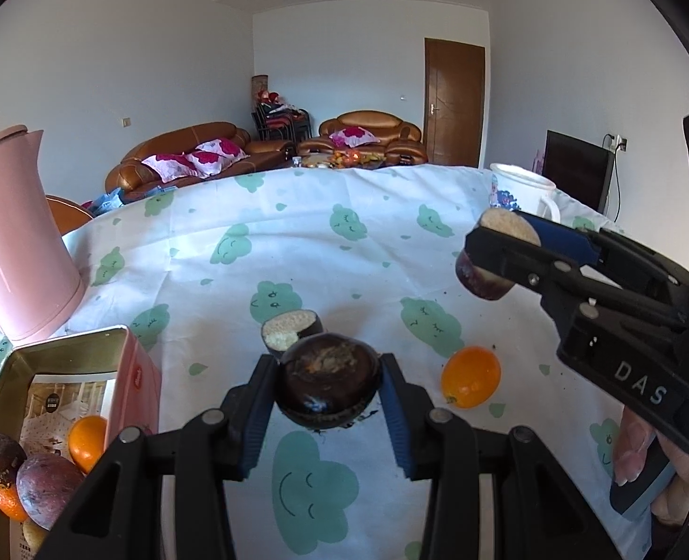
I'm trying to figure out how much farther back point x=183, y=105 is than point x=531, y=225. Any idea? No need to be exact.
2.3m
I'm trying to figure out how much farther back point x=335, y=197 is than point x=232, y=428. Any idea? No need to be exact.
0.3m
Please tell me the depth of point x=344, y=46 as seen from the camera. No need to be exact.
3.2m
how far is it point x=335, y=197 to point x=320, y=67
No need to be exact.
4.3m
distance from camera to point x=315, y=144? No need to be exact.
3.2m
